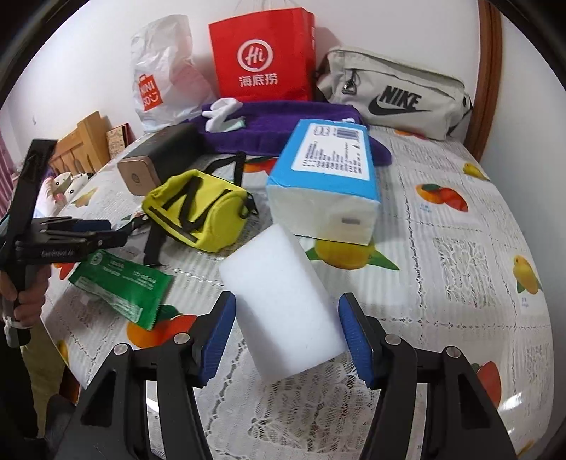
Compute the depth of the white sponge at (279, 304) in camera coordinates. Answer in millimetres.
108 millimetres
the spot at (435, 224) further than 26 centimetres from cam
no
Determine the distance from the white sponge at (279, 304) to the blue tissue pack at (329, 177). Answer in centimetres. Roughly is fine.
10 centimetres
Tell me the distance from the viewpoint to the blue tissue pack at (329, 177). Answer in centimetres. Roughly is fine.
16 centimetres
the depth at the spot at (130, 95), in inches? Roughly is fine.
22 inches
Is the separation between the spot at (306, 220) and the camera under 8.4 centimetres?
no
